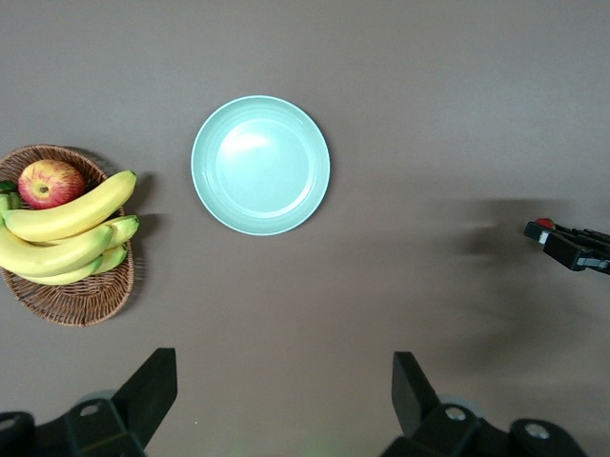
**Question:** Does the gap between the lens and the point at 594,341 exceed 30 centimetres? Return JSON.
**Answer:** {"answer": true}

**Question:** Depth to the point at 466,347, please. Answer in centimetres. Return JSON.
**Answer:** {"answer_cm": 61.4}

**Question:** What is the depth value of the point at 189,21 in centimetres? Return JSON.
**Answer:** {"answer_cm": 50.5}

**Question:** At what distance from the camera does the point at 441,195 appear in centimetres? Return JSON.
**Answer:** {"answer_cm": 55.7}

**Question:** How far is the point at 283,179 from me, looking through this camera in centimetres? Return JSON.
**Answer:** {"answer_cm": 54.9}

**Question:** I'd like to know the distance between the point at 594,341 and the point at 283,179. Answer in centimetres. Return JSON.
**Answer:** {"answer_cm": 57.7}

